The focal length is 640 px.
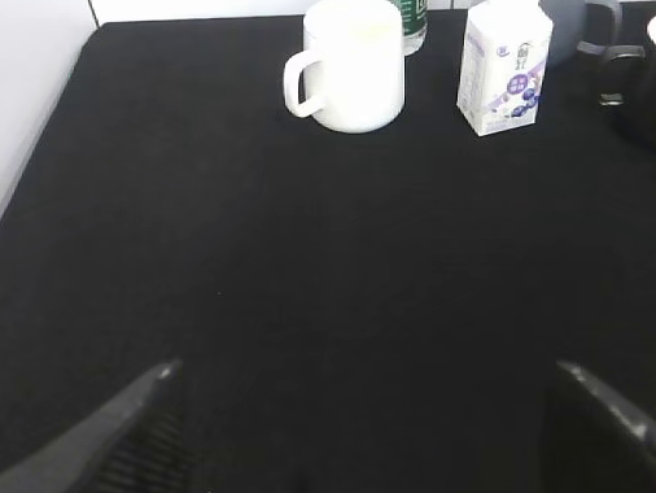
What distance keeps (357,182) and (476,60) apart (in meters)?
0.139

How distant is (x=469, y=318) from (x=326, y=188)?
0.159 meters

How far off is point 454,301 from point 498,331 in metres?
0.035

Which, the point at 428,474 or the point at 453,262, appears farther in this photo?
the point at 453,262

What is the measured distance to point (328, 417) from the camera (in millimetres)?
371

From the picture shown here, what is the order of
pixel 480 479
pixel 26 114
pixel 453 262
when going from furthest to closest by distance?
pixel 26 114, pixel 453 262, pixel 480 479

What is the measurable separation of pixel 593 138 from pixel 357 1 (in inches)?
9.01

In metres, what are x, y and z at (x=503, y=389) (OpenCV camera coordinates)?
(0.104, 0.085, 0.376)

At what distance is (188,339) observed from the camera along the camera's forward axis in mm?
412

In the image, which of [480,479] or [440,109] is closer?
[480,479]

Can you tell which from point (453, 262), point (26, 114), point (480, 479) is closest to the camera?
point (480, 479)

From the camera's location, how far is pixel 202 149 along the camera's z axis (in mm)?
541

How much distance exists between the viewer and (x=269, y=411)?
37.5cm

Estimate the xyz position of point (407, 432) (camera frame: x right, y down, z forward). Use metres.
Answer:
(0.045, 0.105, 0.361)

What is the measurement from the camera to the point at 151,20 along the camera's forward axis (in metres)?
0.696

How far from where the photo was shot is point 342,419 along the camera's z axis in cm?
36.9

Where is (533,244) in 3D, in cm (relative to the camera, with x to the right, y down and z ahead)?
(14.7, -0.1, 45.2)

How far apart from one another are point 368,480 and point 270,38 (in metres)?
0.469

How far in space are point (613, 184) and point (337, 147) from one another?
0.221 meters

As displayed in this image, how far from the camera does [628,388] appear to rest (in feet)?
1.225

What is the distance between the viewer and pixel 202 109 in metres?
0.580

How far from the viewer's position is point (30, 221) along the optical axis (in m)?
0.492
